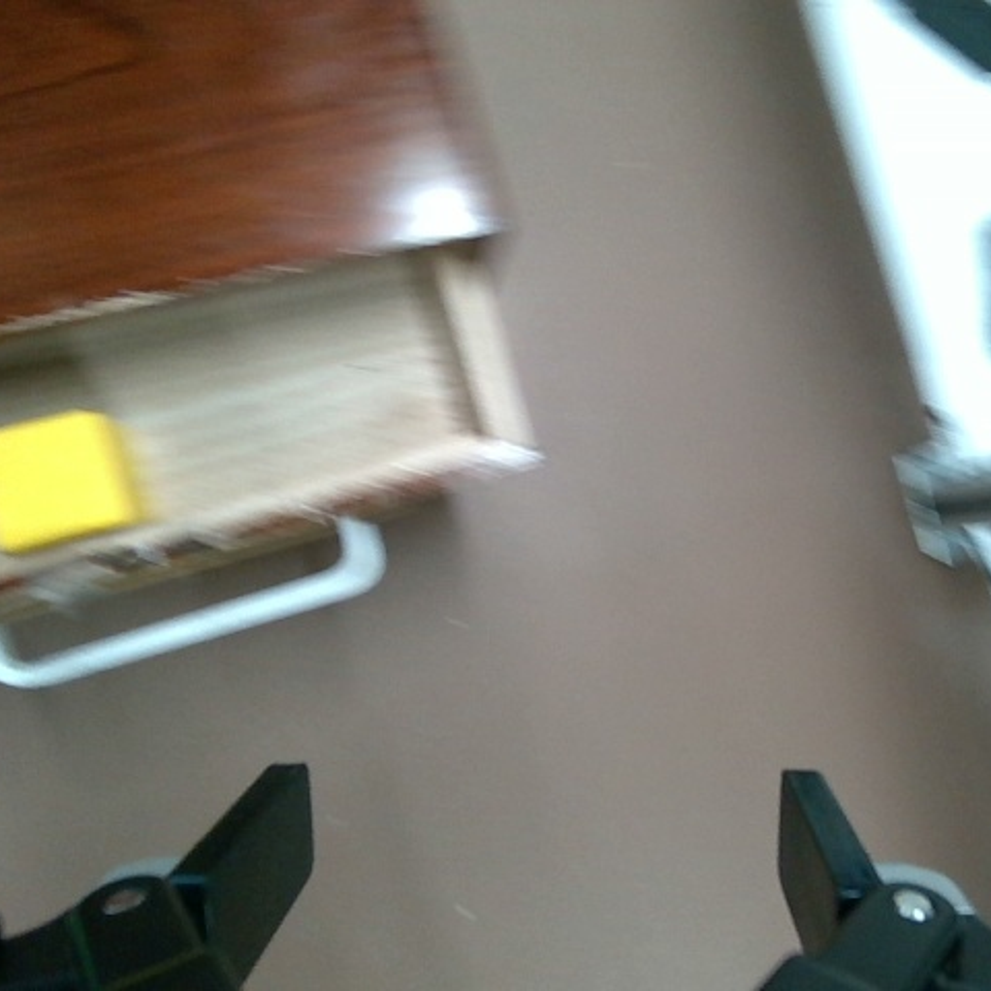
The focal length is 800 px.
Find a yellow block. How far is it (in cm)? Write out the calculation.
Location: (48, 480)
Edge pixels: (35, 422), (66, 540)
Apparent size = sqrt((66 - 35)^2 + (540 - 422)^2) = 122 px
Real size ≈ 5.3 cm
Distance from the camera = focal length * real size / apparent size = 800 * 5.3 / 122 = 34.8 cm
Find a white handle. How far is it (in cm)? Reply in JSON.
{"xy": [360, 566], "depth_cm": 38.2}
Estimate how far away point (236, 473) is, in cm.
39.9
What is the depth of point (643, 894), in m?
0.560
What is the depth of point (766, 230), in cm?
63.7
